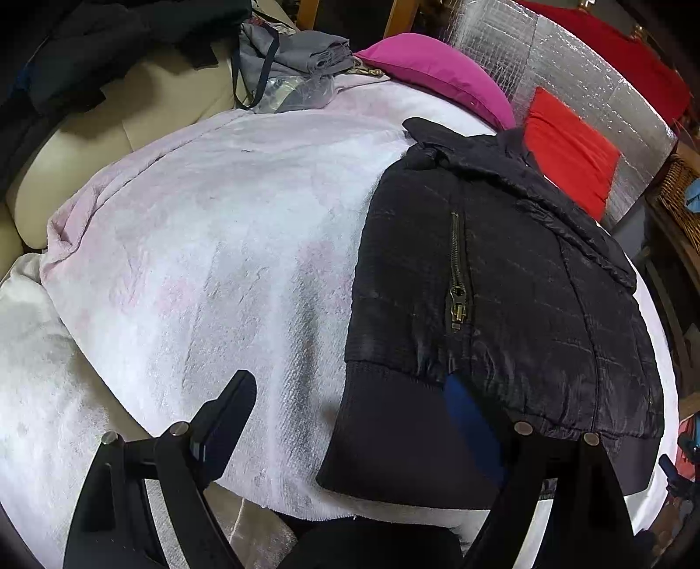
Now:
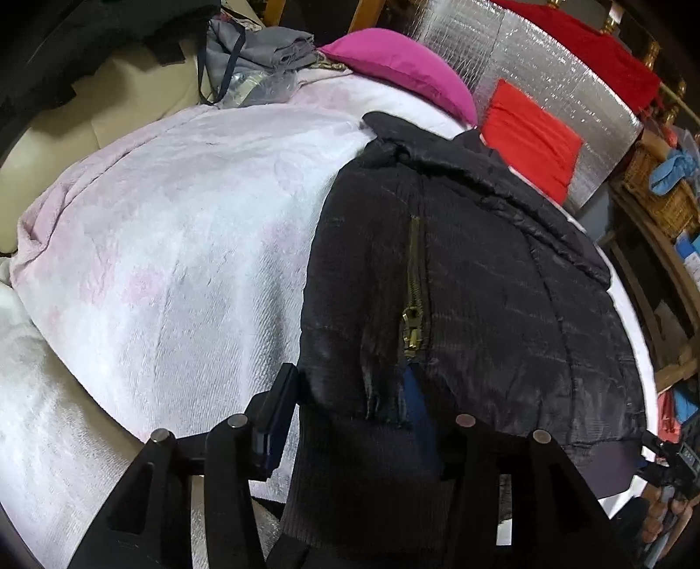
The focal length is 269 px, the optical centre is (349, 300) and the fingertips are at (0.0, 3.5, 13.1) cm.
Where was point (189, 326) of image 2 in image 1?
[219, 343]
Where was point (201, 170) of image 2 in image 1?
[236, 179]
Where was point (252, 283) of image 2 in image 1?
[285, 304]
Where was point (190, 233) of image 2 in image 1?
[224, 247]
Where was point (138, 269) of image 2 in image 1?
[169, 280]
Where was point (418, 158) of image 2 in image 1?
[456, 163]
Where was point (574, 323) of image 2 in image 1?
[599, 320]
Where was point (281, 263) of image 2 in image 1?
[315, 284]
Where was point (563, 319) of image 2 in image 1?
[589, 315]
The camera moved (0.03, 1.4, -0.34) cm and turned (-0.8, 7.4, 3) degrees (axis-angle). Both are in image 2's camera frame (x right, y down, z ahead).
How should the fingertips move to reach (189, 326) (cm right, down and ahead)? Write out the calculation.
Match in image 1: (219, 343)
Lens distortion: too large to triangulate
Depth by eye ≈ 15.0 cm
Right of the camera ≈ -10.2 cm
Down from the camera ≈ 1.7 cm
Offset = (right, down, depth) − fingertips = (-10.2, 1.7, 15.0) − (0.0, 3.5, 13.1) = (-10.2, -1.8, 1.9) cm
Between the fingers? no
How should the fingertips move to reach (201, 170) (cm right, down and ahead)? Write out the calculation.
Match in image 1: (236, 179)
Lens distortion: too large to triangulate
Depth by eye ≈ 23.1 cm
Right of the camera ≈ -15.8 cm
Down from the camera ≈ -13.9 cm
Offset = (right, down, depth) − fingertips = (-15.8, -13.9, 23.1) − (0.0, 3.5, 13.1) = (-15.8, -17.4, 10.0) cm
Between the fingers? no
